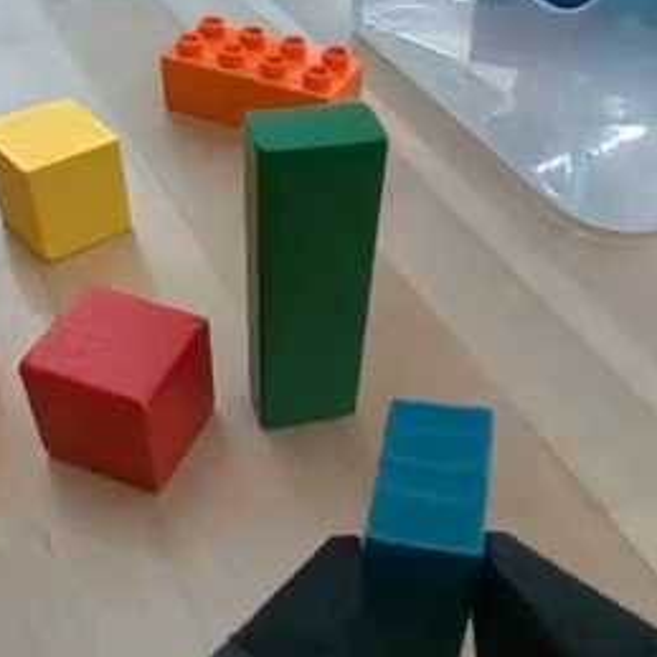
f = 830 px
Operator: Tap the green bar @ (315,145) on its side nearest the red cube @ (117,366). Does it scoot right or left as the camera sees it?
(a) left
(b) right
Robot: b
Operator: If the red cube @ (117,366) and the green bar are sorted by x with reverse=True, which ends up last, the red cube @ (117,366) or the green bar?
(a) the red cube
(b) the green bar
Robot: a
